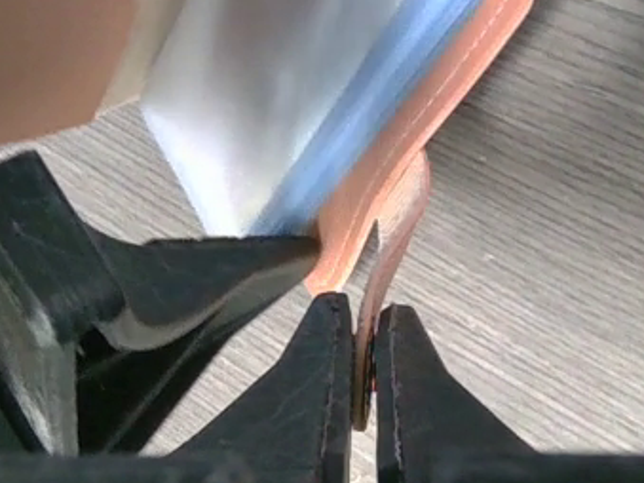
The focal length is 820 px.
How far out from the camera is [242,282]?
165 mm

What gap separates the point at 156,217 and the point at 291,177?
0.263ft

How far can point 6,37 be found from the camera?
0.174 metres

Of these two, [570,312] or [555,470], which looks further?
[570,312]

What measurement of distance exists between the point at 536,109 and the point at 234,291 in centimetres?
7.4

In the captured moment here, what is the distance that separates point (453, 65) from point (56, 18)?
8.5 cm

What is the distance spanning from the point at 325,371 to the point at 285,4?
0.100 metres

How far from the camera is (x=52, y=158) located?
10.86 inches

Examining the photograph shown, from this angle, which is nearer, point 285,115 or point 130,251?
point 130,251

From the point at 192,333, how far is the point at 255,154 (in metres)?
0.047

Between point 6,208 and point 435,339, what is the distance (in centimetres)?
13.1

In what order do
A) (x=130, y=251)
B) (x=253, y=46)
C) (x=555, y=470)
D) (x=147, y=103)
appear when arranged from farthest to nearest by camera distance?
(x=147, y=103) → (x=253, y=46) → (x=130, y=251) → (x=555, y=470)

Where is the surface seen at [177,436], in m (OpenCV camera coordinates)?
(-0.048, 0.066, 0.284)

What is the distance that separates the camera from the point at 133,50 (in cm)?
20.4

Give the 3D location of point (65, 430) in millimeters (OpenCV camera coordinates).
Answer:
(-37, 28, 125)

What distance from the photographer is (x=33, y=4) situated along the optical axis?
17.1 cm

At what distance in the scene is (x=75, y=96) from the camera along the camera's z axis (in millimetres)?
203

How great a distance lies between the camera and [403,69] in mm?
162

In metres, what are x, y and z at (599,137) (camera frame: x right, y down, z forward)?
(0.058, -0.022, 0.167)

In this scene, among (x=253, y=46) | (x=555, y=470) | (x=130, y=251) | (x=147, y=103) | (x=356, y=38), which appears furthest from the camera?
(x=147, y=103)

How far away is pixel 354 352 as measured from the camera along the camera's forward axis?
0.116 m

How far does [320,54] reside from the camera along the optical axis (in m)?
0.175

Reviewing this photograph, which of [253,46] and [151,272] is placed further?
[253,46]
